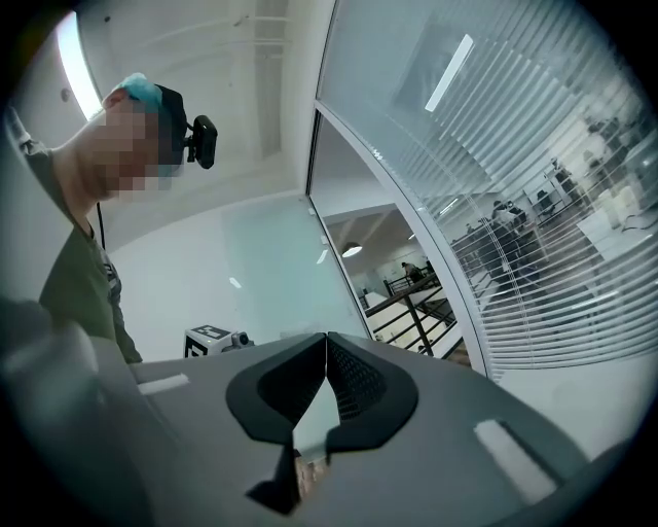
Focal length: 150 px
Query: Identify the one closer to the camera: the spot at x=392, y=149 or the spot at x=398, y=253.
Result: spot at x=392, y=149
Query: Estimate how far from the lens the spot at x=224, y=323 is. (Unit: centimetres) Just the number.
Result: 96.6
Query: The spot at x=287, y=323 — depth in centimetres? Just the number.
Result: 107.4
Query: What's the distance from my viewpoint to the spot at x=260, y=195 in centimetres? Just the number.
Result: 151.1
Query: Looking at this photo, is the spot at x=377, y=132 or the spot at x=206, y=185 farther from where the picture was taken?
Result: spot at x=206, y=185
